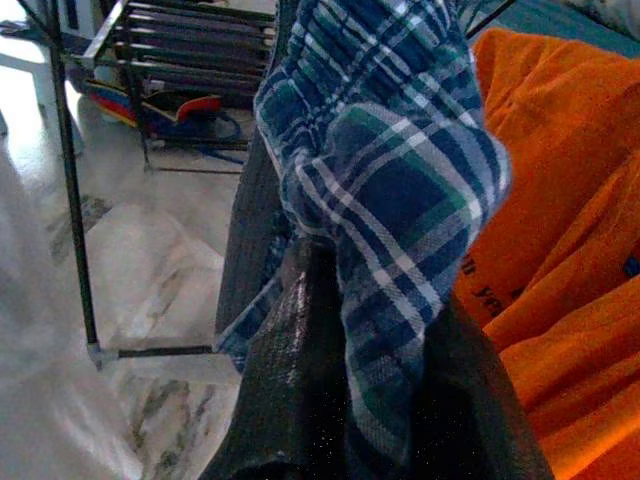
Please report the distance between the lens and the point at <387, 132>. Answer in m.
0.062m or so.
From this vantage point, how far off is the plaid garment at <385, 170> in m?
About 0.059m from the camera.
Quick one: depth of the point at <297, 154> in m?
The point at <297, 154> sits about 0.085m away.
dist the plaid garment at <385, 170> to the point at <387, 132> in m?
About 0.007m apart.
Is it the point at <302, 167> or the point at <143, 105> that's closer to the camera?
Closer: the point at <302, 167>
